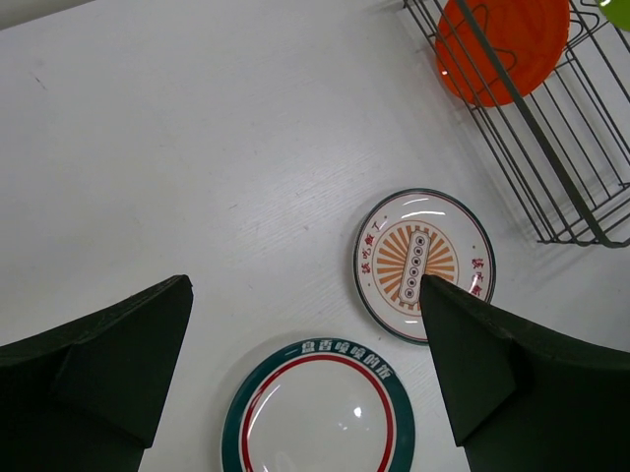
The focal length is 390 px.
Would nudging the camera rightward bring the patterned plate at x=418, y=233 closer to the middle of the view?
Answer: Yes
Which thirds line could the orange plate at x=526, y=29 reach without crossing the centre of the frame: right or left?
Answer: Right
